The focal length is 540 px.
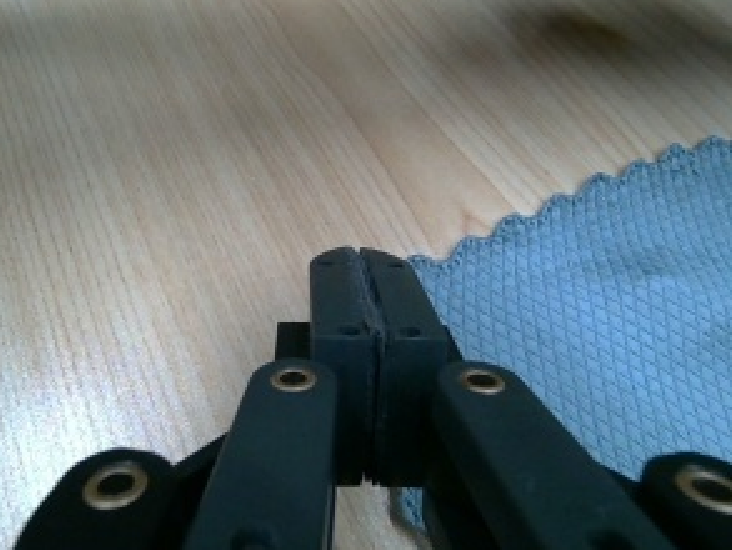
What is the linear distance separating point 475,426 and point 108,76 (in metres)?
0.137

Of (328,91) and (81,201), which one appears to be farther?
(328,91)

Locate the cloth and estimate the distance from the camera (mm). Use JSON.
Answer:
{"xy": [683, 303], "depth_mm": 133}

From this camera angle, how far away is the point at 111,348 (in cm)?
10.7

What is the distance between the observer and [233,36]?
159mm

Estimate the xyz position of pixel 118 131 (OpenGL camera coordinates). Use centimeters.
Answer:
(-6.5, 3.8, -13.5)

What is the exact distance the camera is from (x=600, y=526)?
0.168 ft

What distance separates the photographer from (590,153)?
0.509 ft

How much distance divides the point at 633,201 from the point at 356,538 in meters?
0.110

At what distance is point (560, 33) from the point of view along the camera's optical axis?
0.594 feet

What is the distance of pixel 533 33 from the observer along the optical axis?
0.179 metres

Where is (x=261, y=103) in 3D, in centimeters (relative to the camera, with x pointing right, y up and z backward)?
(-2.9, 4.7, -14.7)

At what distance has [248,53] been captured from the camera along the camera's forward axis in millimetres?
157

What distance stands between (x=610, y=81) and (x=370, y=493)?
0.145m

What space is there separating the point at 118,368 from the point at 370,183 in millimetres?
74

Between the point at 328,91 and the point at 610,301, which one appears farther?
the point at 328,91

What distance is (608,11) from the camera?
0.191 metres

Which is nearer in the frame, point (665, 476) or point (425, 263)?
point (665, 476)
